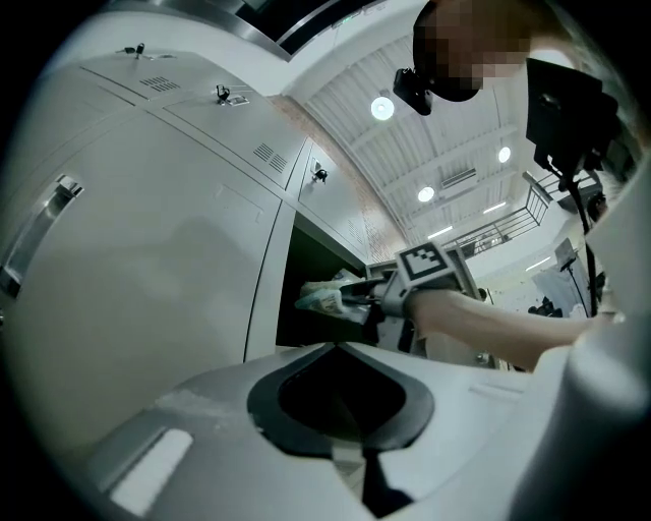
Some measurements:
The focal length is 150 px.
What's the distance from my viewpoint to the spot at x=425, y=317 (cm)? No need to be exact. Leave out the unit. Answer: 16
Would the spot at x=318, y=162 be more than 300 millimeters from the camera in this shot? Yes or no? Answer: Yes
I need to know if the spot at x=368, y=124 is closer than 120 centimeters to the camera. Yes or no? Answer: No
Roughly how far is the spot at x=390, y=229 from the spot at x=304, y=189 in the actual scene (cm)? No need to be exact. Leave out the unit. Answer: 320
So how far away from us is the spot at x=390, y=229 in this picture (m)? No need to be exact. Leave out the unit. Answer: 3.13
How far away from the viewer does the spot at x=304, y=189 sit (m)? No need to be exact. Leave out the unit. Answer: 0.31
